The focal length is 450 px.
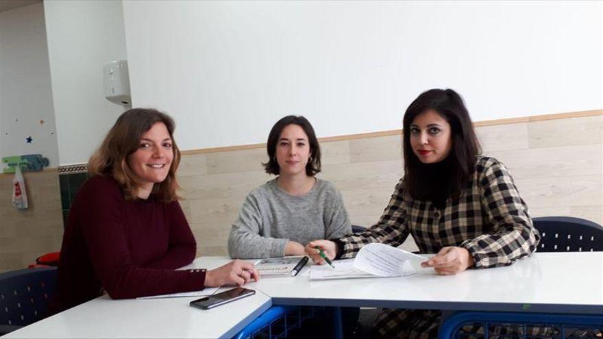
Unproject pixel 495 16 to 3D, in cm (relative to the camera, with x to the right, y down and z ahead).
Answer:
(113, -89, 264)

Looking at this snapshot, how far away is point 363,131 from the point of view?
2926 mm

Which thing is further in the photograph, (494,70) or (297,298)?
(494,70)

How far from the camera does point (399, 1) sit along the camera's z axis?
110 inches

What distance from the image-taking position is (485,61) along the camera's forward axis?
267 cm

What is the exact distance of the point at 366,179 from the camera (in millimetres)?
2916

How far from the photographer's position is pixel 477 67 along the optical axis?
106 inches

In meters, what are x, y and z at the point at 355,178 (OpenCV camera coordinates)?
(0.35, 0.06, 2.94)

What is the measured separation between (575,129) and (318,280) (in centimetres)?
193

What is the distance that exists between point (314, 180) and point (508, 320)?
1210mm

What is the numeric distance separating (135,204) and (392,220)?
951 millimetres

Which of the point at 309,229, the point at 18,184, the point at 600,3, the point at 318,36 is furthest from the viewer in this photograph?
the point at 18,184

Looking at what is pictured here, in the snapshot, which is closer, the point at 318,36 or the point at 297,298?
the point at 297,298

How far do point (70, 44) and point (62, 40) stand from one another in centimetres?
8

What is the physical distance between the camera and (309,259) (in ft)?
5.42

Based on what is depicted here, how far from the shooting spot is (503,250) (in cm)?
132

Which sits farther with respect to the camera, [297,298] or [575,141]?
[575,141]

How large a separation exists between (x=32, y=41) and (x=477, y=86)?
423 centimetres

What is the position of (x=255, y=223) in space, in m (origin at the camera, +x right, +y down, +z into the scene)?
(-0.20, 0.23, 1.95)

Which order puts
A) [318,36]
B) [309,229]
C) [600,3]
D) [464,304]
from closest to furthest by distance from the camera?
1. [464,304]
2. [309,229]
3. [600,3]
4. [318,36]

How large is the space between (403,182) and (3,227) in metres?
4.43

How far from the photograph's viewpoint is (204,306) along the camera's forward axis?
1.14 metres

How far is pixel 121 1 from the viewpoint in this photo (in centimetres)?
373
